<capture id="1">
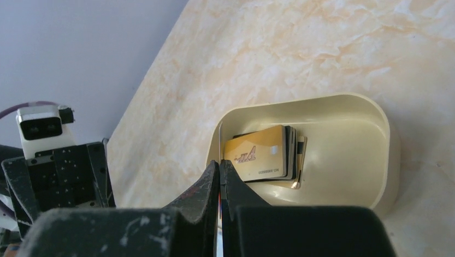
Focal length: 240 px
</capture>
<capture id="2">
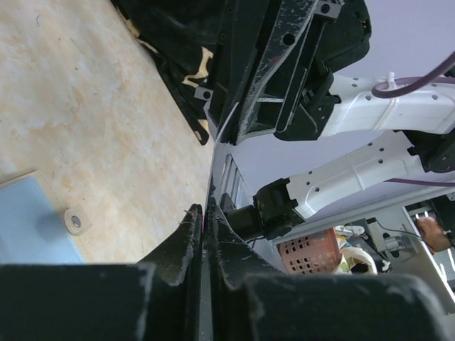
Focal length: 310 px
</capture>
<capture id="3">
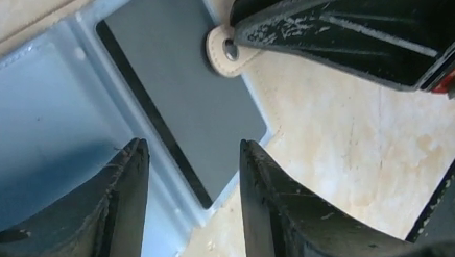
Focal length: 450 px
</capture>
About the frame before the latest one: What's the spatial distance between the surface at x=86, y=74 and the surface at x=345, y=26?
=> Approx. 28.4 centimetres.
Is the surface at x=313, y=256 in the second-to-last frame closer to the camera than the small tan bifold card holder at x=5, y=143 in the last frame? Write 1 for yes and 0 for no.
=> 0
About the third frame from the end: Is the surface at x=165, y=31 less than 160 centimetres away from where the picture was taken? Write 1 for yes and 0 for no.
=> 1
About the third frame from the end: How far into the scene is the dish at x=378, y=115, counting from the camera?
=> Approx. 18.6 centimetres.
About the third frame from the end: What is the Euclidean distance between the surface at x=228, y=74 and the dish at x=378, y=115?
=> Approx. 24.8 centimetres.
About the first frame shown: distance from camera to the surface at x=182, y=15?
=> Approx. 63.9 centimetres.
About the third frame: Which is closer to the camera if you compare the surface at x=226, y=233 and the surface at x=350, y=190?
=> The surface at x=226, y=233.
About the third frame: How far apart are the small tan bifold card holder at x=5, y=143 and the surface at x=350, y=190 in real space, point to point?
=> Approx. 20.8 centimetres.
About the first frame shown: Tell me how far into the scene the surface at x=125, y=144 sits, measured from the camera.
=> Approx. 64.0 centimetres.
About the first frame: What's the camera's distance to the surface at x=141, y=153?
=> Approx. 54.2 centimetres.
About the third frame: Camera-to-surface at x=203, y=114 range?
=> Approx. 18.7 centimetres.
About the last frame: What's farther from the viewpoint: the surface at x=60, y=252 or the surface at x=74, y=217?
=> The surface at x=74, y=217.
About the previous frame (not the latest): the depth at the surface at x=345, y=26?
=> Approx. 27.9 centimetres.
